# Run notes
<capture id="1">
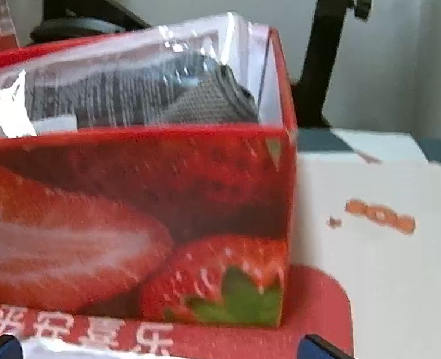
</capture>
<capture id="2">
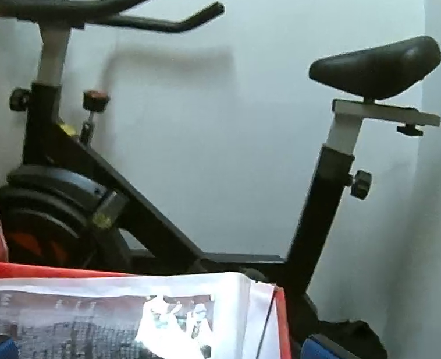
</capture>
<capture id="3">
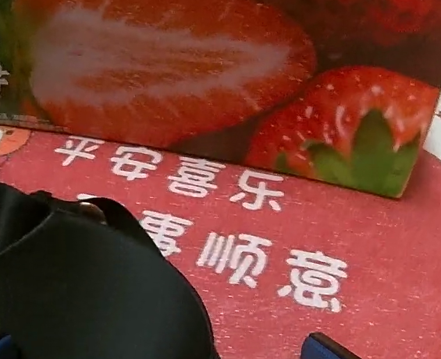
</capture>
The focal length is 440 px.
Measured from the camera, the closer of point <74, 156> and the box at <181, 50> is the box at <181, 50>.
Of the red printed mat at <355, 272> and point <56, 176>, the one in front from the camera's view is the red printed mat at <355, 272>.
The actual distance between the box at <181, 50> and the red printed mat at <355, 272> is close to 0.125m.
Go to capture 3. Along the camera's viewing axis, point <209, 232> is 0.196m out.
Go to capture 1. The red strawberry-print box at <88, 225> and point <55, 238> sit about 0.025m from each other.
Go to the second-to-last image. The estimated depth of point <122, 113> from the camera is 1.076m.
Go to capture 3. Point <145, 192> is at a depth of 0.214m.
